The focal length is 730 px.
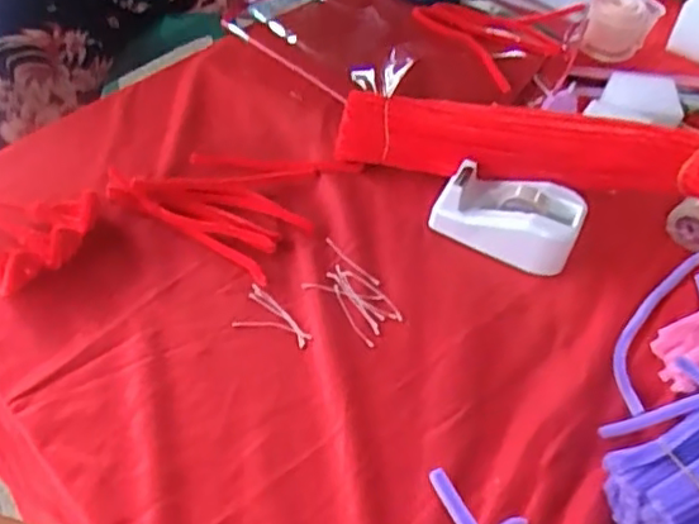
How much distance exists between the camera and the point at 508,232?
54.2cm

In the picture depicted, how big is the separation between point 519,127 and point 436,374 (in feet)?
0.64

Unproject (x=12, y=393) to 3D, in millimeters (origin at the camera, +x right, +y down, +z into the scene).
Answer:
(-227, 87, 475)

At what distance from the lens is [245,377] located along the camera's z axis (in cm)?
49.5

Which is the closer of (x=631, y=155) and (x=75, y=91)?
(x=631, y=155)

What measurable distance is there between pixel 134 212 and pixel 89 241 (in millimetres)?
44

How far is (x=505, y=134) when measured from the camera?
0.55 m

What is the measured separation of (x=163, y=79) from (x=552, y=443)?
469mm

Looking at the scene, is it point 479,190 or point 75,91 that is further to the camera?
point 75,91

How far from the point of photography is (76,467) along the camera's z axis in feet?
1.47

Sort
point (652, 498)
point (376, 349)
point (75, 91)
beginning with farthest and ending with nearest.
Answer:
1. point (75, 91)
2. point (376, 349)
3. point (652, 498)

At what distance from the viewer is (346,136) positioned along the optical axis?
607 mm

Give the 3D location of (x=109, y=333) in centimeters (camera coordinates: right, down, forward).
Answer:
(-17.2, 5.0, 50.9)

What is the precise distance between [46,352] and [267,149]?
0.810ft

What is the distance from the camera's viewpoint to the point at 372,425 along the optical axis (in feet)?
1.57

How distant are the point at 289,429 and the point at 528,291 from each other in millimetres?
199

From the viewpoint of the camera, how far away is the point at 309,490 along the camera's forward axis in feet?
1.47

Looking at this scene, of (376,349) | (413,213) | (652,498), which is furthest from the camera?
(413,213)

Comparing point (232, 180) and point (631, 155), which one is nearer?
point (631, 155)

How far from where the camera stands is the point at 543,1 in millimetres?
800

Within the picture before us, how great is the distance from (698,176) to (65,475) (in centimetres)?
46.0

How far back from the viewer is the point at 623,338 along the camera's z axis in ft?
1.69

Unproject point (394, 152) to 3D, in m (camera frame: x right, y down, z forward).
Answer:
(0.034, -0.089, 0.588)
